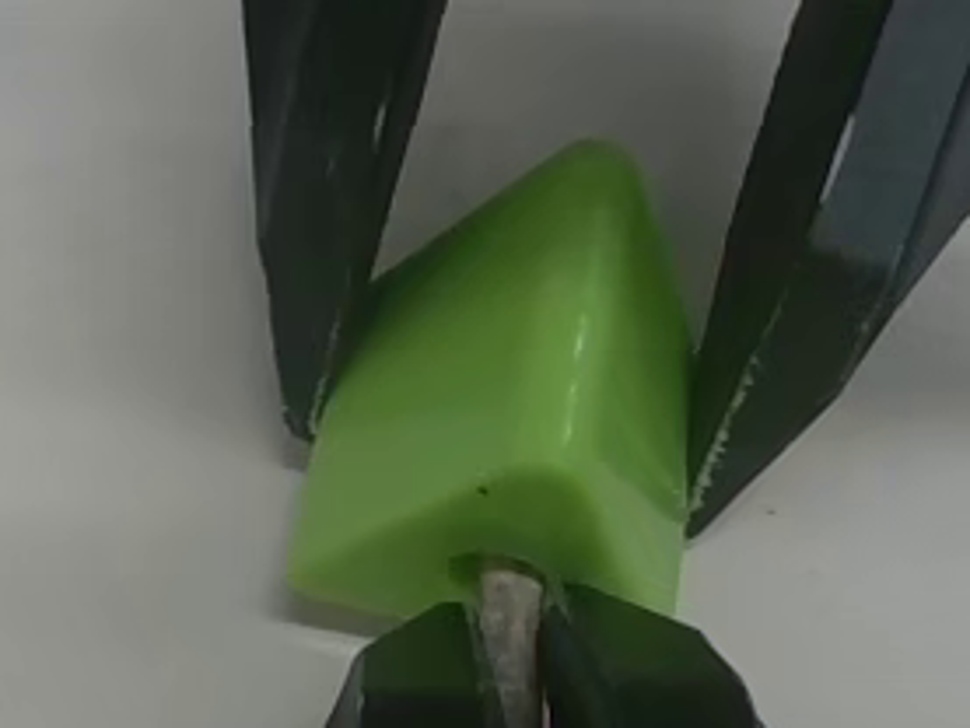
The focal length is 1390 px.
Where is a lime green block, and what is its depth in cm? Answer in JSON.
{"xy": [506, 421], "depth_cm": 9.9}
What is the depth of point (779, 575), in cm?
12.4
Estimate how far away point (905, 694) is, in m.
0.120
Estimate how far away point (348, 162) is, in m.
0.106
